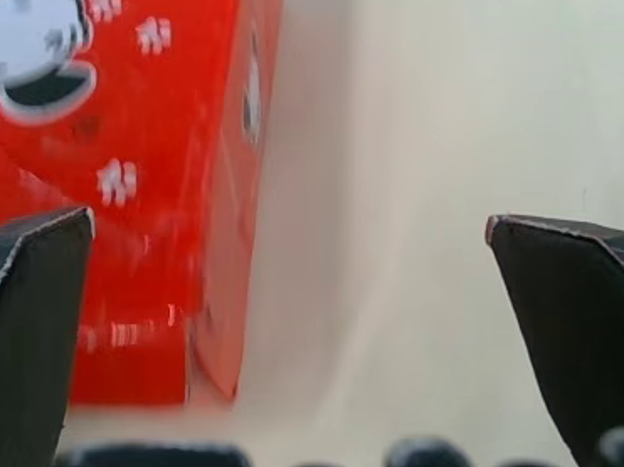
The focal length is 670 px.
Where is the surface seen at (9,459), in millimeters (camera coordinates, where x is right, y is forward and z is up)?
(-29, 63, -22)

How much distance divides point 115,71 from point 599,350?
0.139 meters

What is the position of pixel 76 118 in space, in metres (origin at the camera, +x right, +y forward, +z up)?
(-0.061, 0.167, 0.030)

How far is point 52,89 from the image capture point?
17.1 centimetres

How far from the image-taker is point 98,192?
0.157 m

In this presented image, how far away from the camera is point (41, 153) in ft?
0.533

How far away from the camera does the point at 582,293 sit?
0.271ft

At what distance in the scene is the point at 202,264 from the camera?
152 millimetres

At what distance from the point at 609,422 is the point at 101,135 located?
0.426 ft

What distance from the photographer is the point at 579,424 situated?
0.276 feet

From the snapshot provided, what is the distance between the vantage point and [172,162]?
0.160 m

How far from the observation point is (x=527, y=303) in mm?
98

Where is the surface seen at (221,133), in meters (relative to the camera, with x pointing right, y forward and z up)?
(-0.023, 0.169, 0.026)

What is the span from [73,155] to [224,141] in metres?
0.039

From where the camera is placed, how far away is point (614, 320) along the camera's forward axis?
7.7 cm
